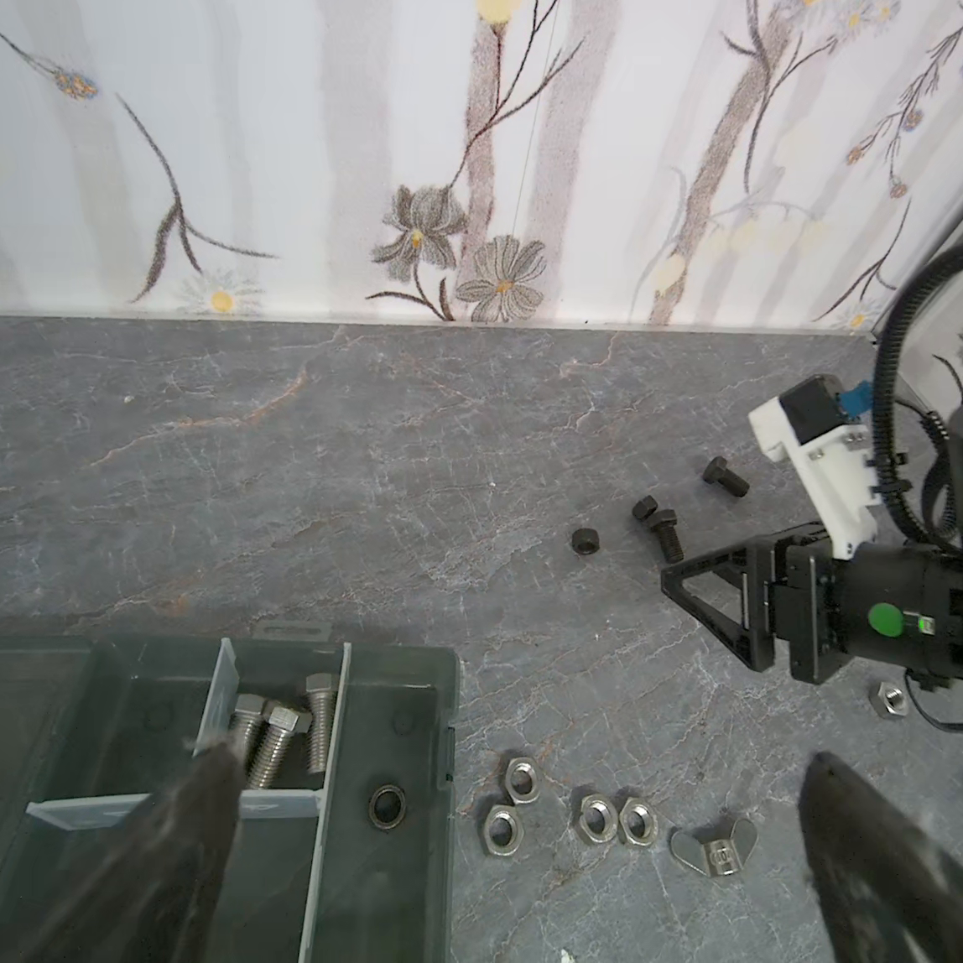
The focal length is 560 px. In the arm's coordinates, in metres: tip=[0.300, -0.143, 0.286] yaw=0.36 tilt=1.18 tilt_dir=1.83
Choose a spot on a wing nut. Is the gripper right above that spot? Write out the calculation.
Wing nut: pixel (711, 851)
Going straight down, the gripper lands at: (389, 909)
Offset right in the picture: about 0.191 m
Offset up in the picture: about 0.028 m
Picture right, in the arm's axes = (cos(yaw), sin(yaw)) = (cos(0.36), sin(0.36)) = (0.936, 0.352)
Picture up, in the arm's axes = (-sin(yaw), cos(yaw)) = (-0.352, 0.936)
Move = offset right * picture right + offset up * picture up = 0.191 * (0.936, 0.352) + 0.028 * (-0.352, 0.936) = (0.169, 0.093) m
Target = tip + move = (0.300, -0.143) + (0.169, 0.093) = (0.469, -0.050) m
Length of the move = sqrt(0.169^2 + 0.093^2) = 0.193 m
Lined up (within 0.02 m)? 0.193 >= 0.02, so no
